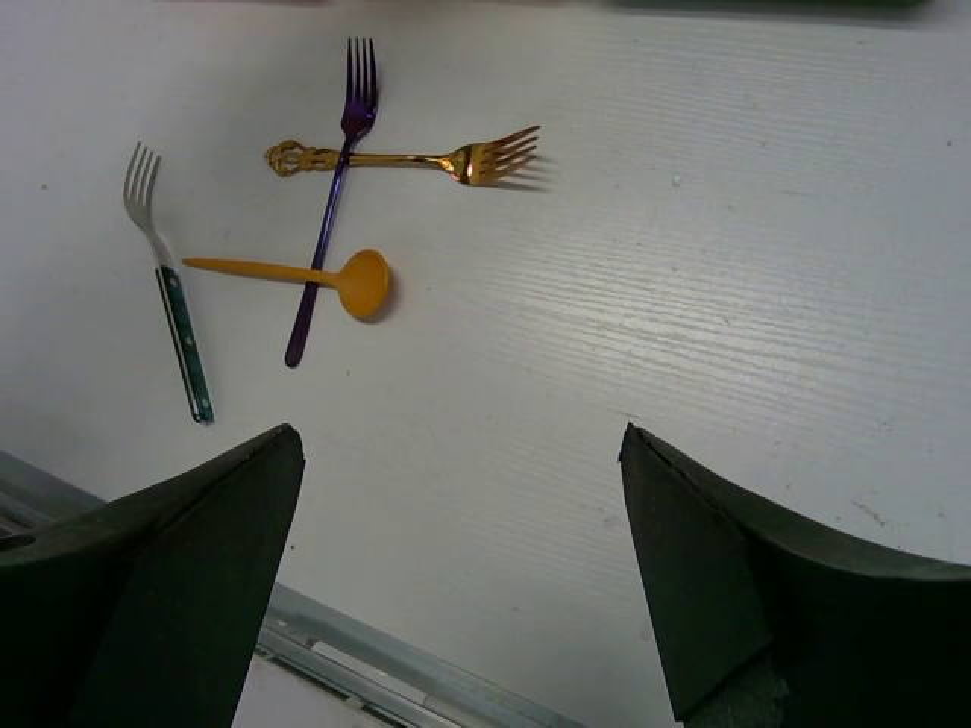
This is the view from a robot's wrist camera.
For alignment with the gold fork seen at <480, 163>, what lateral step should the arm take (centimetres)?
0.1 centimeters to the right

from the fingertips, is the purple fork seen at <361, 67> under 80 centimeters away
yes

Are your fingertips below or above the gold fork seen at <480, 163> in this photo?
below

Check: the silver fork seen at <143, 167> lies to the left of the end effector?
yes

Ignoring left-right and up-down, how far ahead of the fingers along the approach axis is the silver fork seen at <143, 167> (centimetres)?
32.1 centimeters

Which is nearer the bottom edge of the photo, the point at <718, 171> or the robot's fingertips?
the robot's fingertips

